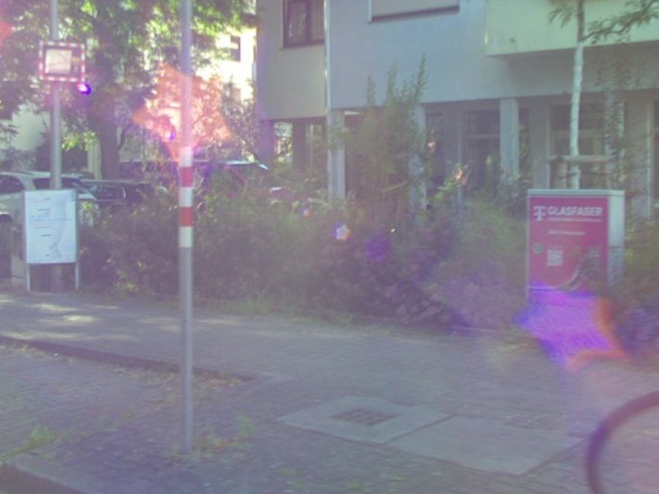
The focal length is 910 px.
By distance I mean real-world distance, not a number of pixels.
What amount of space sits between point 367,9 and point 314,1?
395 cm

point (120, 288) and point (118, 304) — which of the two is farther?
point (120, 288)

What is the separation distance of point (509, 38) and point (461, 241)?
411 inches

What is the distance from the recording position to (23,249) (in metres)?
11.3

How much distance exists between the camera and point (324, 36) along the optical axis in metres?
21.3

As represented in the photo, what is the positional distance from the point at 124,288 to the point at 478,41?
11611 millimetres

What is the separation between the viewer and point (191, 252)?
10.8m

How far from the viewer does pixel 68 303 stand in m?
9.39

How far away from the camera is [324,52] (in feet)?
69.9

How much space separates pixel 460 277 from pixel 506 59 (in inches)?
458

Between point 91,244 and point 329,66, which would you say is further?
point 329,66

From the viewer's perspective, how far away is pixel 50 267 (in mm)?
11477

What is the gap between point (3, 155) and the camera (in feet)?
47.6

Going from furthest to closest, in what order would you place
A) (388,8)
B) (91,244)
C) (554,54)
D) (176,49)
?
(176,49), (388,8), (554,54), (91,244)

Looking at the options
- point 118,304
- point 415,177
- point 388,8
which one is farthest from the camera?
point 388,8

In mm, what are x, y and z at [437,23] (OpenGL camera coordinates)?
(2320, 4737, -19810)

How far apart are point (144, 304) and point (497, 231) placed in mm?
3604

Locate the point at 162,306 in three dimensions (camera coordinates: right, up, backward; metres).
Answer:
(-1.67, -0.57, -9.02)

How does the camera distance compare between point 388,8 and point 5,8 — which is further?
point 388,8

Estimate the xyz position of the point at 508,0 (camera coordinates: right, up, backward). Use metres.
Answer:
(3.46, 4.67, -17.84)

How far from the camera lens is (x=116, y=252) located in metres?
11.0

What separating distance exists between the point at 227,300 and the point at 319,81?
15.3m

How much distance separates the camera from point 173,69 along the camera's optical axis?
80.9ft
